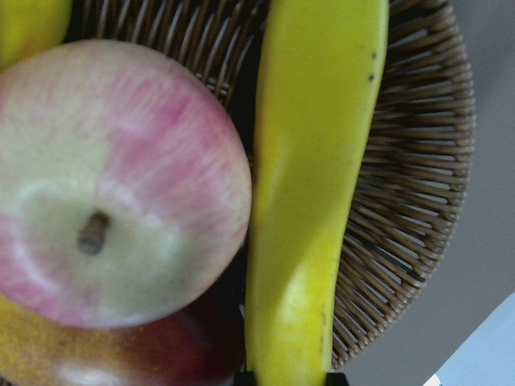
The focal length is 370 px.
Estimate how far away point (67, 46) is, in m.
0.094
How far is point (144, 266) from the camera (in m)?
0.103
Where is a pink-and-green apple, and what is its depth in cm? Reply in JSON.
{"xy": [125, 173], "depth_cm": 9.0}
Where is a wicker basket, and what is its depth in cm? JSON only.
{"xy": [415, 169], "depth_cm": 15.4}
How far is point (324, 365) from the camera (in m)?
0.135
